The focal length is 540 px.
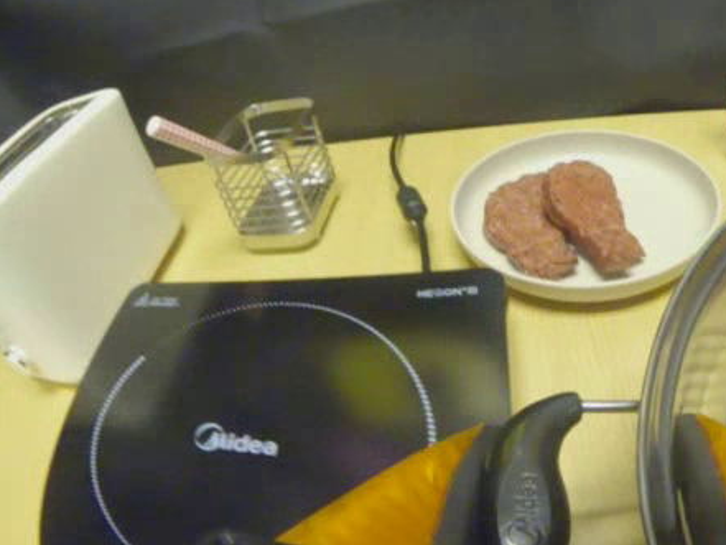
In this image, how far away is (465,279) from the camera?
30.8 cm

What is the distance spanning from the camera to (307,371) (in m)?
0.28

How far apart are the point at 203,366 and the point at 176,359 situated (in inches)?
0.93

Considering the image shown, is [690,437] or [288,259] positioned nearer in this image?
[690,437]

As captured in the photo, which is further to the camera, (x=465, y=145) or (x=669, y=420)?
(x=465, y=145)

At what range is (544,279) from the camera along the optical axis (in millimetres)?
315

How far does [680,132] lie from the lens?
17.41 inches

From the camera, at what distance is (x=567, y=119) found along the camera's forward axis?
52.2 cm

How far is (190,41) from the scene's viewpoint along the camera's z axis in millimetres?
534

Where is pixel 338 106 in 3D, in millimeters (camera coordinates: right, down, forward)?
(-37, -205, 567)

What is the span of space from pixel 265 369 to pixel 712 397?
223mm

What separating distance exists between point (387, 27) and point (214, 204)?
0.28 m

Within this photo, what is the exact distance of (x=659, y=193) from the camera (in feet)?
1.23

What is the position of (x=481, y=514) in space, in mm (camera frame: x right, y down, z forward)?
(21, 63, 107)

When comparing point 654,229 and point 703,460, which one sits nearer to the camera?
point 703,460

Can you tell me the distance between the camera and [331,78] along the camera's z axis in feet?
1.78

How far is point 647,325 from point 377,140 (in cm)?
38.6

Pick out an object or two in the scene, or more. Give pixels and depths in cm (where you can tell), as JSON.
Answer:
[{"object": "cooktop", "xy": [265, 414], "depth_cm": 26.6}, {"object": "toaster", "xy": [51, 232]}]
